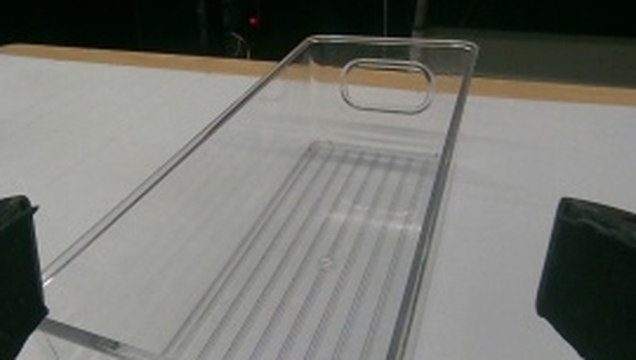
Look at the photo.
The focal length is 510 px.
Input: For the surface at column 418, row 187 and the surface at column 232, row 149, which is farther from the camera?
A: the surface at column 232, row 149
B: the surface at column 418, row 187
Output: B: the surface at column 418, row 187
Input: For the surface at column 472, row 358 and the surface at column 418, row 165, which is farther from the camera?
A: the surface at column 418, row 165
B: the surface at column 472, row 358
Output: A: the surface at column 418, row 165
Input: For the surface at column 340, row 50 and the surface at column 229, row 330, which is farther from the camera?
A: the surface at column 229, row 330
B: the surface at column 340, row 50
Output: B: the surface at column 340, row 50
Input: Please report the distance between the lens and the surface at column 507, row 5.
A: 29.9 inches
B: 97.4 inches
C: 44.3 inches
D: 65.7 inches
Output: D: 65.7 inches
Input: Measure how far the surface at column 229, row 330 and the surface at column 507, row 5 are from each other.
A: 66.3 inches
B: 30.5 inches
C: 45.0 inches
Output: A: 66.3 inches
